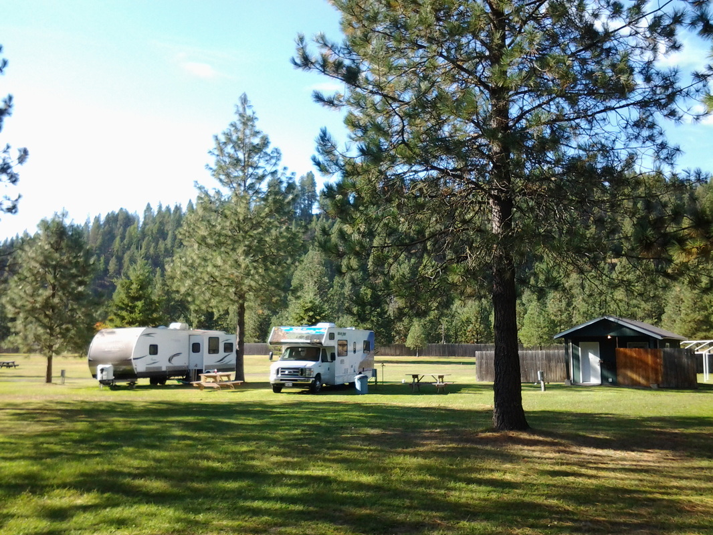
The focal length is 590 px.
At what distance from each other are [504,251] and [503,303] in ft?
5.25

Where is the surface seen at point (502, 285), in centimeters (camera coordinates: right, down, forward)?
(267, 34, 1087)

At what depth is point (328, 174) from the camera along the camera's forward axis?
1048 cm

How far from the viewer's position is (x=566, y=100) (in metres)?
9.77

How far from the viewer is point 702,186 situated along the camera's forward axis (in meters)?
9.94

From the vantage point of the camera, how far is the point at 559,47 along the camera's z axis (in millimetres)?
10148

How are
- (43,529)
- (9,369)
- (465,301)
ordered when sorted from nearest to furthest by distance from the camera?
1. (43,529)
2. (465,301)
3. (9,369)

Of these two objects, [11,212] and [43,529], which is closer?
[43,529]

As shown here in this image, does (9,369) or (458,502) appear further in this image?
(9,369)

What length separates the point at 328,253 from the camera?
10.4 meters

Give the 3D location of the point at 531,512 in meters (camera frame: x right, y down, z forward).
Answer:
(1.88, 2.63, 6.38)

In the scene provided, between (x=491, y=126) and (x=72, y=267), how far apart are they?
25180 mm

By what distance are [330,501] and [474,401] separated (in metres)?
12.9

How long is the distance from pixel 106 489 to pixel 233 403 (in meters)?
11.2

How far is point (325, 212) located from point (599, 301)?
6.05 metres

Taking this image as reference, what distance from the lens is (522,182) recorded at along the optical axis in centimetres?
995

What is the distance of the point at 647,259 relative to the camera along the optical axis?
9.96 metres

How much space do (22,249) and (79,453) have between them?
2341 cm

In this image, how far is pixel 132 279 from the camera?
5188cm

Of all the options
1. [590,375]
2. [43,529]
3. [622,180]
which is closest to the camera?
[43,529]

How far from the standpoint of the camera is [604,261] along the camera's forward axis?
10352 millimetres

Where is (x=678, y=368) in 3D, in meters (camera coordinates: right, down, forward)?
(14.11, 4.44, 26.05)

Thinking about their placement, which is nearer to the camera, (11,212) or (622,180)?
(622,180)
